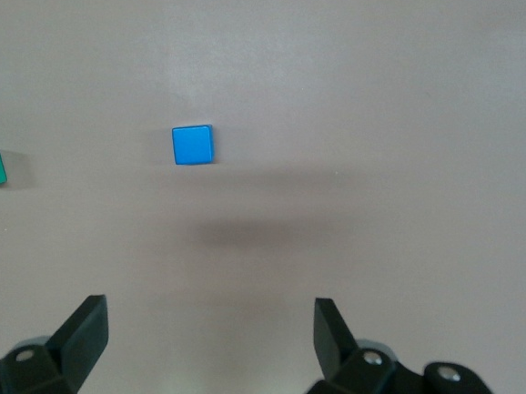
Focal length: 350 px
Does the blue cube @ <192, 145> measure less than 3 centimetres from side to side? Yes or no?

no

